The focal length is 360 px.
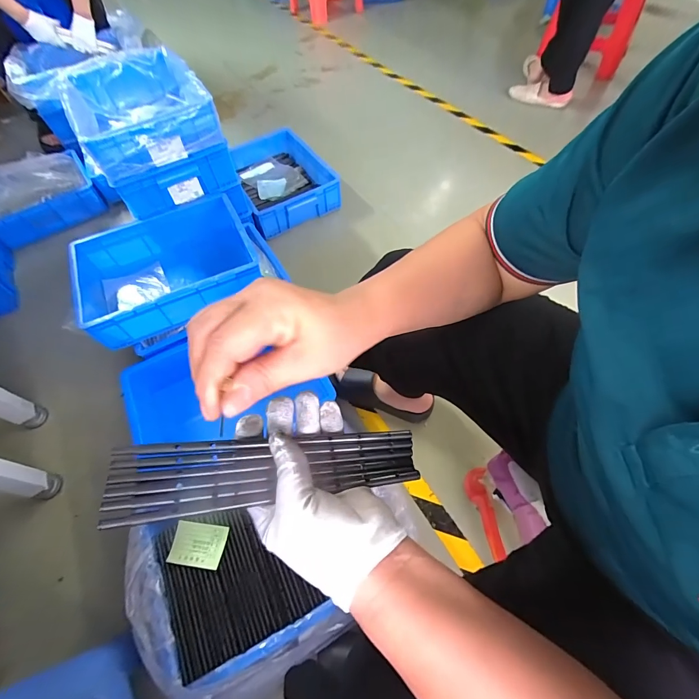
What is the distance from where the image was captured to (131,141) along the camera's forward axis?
80.8 cm

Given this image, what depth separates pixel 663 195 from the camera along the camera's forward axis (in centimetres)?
18.9

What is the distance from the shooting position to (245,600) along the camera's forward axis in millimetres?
563

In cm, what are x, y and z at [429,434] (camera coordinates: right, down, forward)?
(17.8, 18.8, 79.1)

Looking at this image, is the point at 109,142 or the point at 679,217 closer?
the point at 679,217

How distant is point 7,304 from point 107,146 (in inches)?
25.93

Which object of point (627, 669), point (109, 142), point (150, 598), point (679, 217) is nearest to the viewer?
point (679, 217)

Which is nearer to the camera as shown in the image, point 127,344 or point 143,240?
point 127,344

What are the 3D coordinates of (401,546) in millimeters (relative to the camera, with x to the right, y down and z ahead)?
(34, 129, 234)

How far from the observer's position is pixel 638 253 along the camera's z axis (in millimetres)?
206

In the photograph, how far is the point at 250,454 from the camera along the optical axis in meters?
0.268

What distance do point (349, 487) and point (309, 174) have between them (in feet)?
4.328

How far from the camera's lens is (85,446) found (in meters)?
0.901

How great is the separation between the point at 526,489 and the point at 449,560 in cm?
25.8

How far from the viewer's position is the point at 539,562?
1.110 feet

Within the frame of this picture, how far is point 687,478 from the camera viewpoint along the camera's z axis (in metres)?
0.170

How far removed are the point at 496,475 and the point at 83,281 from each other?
1.002 meters

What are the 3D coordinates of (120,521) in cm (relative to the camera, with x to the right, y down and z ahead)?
(-14.4, 10.8, 22.4)

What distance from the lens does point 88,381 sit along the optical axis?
0.937 meters

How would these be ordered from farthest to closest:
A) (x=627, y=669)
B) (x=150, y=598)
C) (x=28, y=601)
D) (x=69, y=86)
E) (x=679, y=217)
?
1. (x=69, y=86)
2. (x=28, y=601)
3. (x=150, y=598)
4. (x=627, y=669)
5. (x=679, y=217)

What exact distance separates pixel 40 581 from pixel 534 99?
2.125m

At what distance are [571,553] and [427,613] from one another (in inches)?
8.05

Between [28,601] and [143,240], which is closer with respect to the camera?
[28,601]
